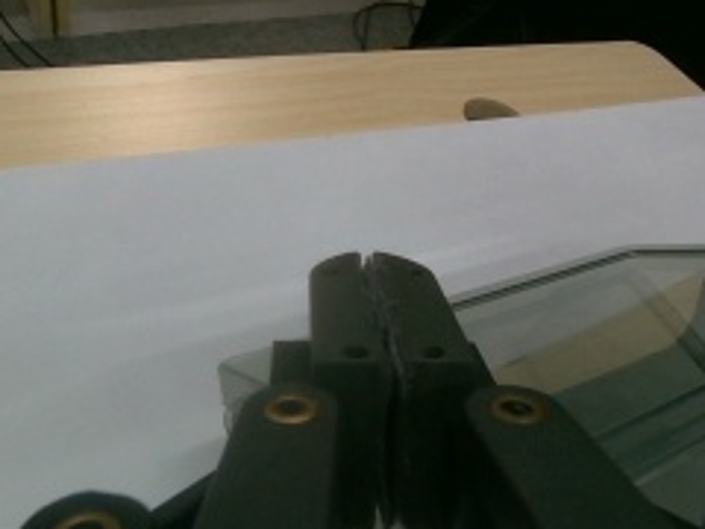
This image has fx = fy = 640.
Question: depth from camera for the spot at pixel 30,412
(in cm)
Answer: It's about 20.9 cm away.

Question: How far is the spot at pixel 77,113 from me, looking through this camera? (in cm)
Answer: Depth: 33.9 cm.

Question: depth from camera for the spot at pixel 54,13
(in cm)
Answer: About 135.6 cm.

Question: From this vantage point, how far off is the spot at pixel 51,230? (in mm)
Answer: It's about 257 mm away.

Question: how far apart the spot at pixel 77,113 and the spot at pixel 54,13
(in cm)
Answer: Close to 123.0 cm.

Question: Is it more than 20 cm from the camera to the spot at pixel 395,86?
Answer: Yes

